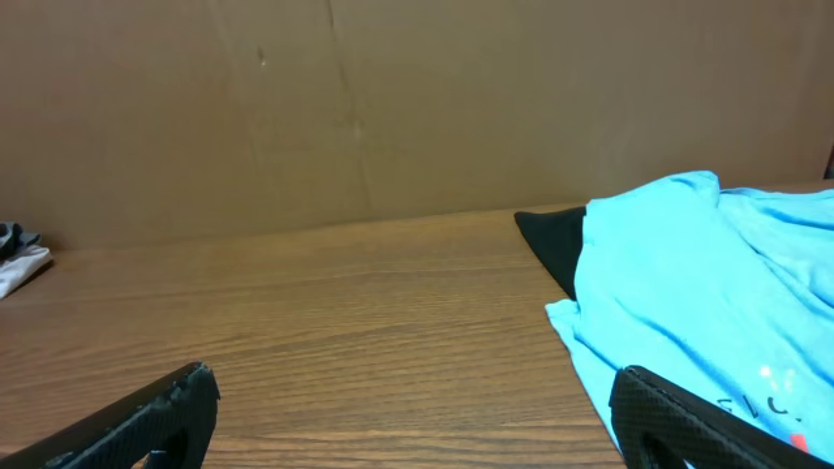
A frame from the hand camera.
Query: Determine how far the end effector tips are from the blue cloth @ (701, 305).
[a] 36 cm [b] 52 cm [c] 74 cm
Result: a
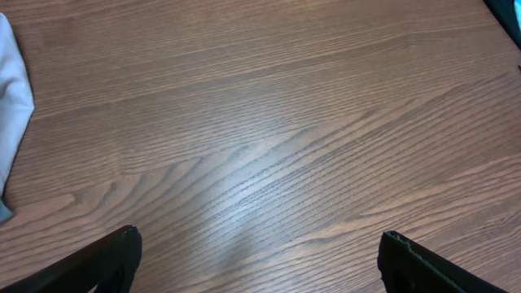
Query: Determine how far the end effector tips are from the cloth @ (17, 106).
[a] 31 cm [b] 130 cm [c] 64 cm [d] 264 cm
Result: a
